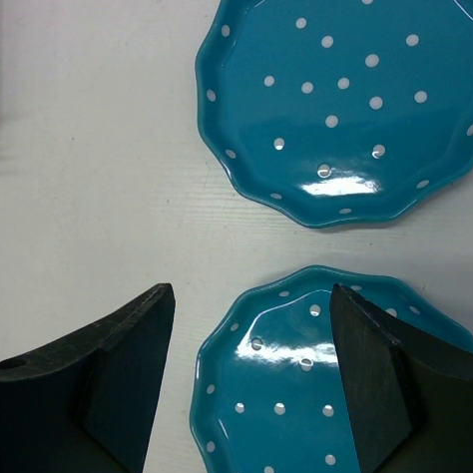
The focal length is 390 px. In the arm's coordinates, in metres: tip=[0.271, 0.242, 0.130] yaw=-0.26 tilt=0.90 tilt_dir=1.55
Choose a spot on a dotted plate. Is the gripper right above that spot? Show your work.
Dotted plate: at (343, 109)
Where the gripper would land: (301, 271)
Error right in the image ~ 0.026 m
Error up in the image ~ 0.105 m
Image right, in the arm's axes = (cos(yaw), sin(yaw)) = (cos(-0.26), sin(-0.26)) = (0.966, -0.257)
Image up, in the arm's axes = (-sin(yaw), cos(yaw)) = (0.257, 0.966)
Move = error right * image right + error up * image up = 0.026 * (0.966, -0.257) + 0.105 * (0.257, 0.966) = (0.052, 0.095) m
Target = tip + move = (0.271, 0.242) + (0.052, 0.095) = (0.323, 0.337) m
Length of the move = sqrt(0.052**2 + 0.095**2) = 0.108 m
Lined up (within 0.02 m)? 0.108 >= 0.02, so no
